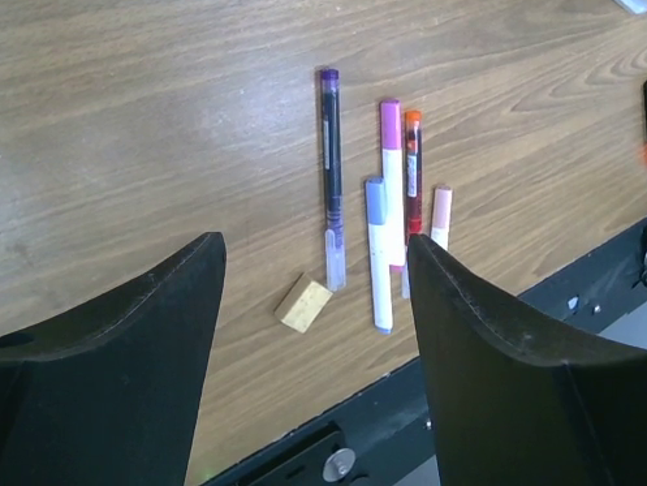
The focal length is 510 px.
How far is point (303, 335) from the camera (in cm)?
34.6
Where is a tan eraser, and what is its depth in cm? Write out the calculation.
Pixel: (305, 300)
Endpoints: (287, 325), (317, 283)
Size in pixels = √((317 - 287)² + (325 - 283)²) = 52 px
Physical size ≈ 3.2 cm
Distance = focal length × physical size / size in pixels = 510 × 3.2 / 52 = 31.4 cm
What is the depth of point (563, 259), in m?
0.497
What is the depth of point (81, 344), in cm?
7.2
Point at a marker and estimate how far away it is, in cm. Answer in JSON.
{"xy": [375, 189], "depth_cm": 32.9}
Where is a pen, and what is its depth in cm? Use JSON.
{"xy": [413, 117], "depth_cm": 33.0}
